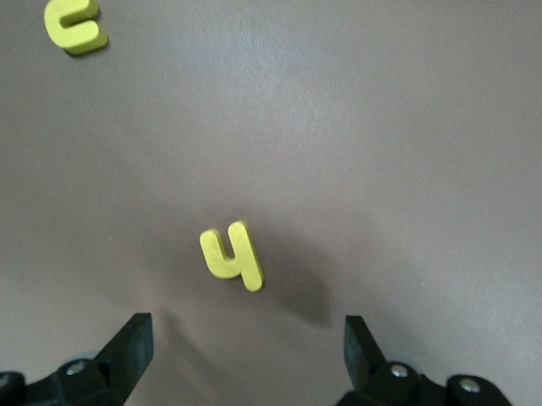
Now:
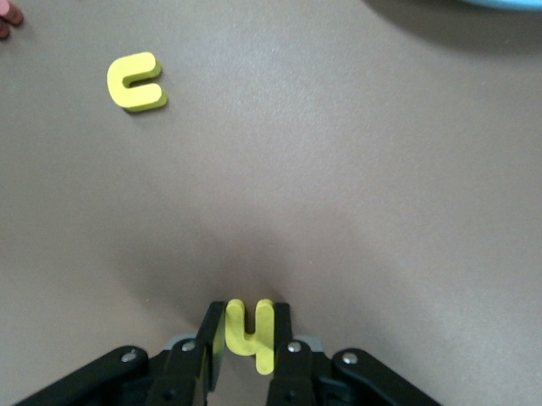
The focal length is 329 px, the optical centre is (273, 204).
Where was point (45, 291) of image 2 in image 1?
[10, 239]
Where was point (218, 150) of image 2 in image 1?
[162, 85]
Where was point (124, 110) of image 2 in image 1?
[64, 51]
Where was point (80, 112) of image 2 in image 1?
[25, 59]
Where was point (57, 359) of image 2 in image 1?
[29, 303]
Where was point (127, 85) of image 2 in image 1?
[65, 26]
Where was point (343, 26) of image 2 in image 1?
out of view
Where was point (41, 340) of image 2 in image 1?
[12, 287]
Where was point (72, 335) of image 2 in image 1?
[41, 279]
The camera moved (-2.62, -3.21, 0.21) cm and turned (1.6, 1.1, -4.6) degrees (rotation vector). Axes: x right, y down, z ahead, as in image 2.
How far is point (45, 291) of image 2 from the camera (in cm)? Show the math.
Match in image 1: (10, 239)
Lens distortion: small
Corrected for the turn = (10, 239) rotated by (-1.6, -1.1, 4.6) degrees = (-4, 227)
Parallax in y = 227 - 291 = -64 px
Pixels from centre = 227 - 204 = 23 px
Depth = (focal length * move down - pixels from centre * move ahead) / parallax = (329 * (-3.21) - 23 * 0.21) / (-64) = (-1056.09 - 4.83) / (-64) = -1060.92 / (-64) = 16.6 cm
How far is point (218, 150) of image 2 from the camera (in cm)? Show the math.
Match in image 1: (162, 85)
Lens distortion: small
Corrected for the turn = (162, 85) rotated by (-1.6, -1.1, 4.6) degrees = (166, 86)
Parallax in y = 86 - 150 = -64 px
Pixels from centre = 86 - 204 = -118 px
Depth = (focal length * move down - pixels from centre * move ahead) / parallax = (329 * (-3.21) - (-118) * 0.21) / (-64) = (-1056.09 - (-24.78)) / (-64) = -1031.31 / (-64) = 16.1 cm
